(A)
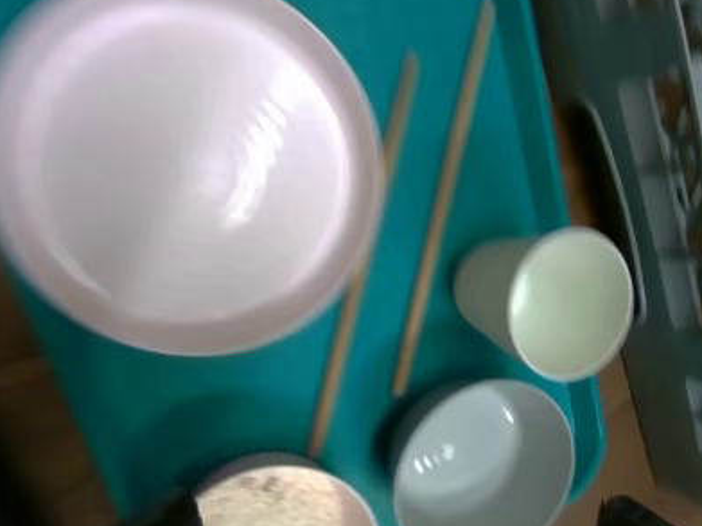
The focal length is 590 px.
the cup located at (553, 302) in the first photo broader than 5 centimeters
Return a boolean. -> true
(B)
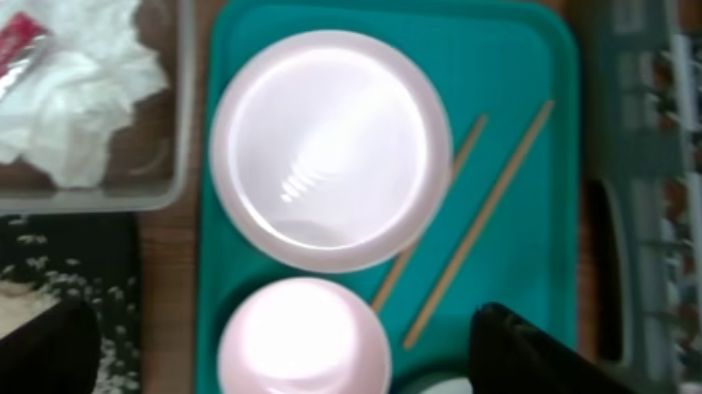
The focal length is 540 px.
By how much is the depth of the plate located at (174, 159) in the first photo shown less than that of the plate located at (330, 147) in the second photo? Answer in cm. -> 13.2
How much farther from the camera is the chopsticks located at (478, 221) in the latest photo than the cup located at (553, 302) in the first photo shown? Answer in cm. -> 13.7
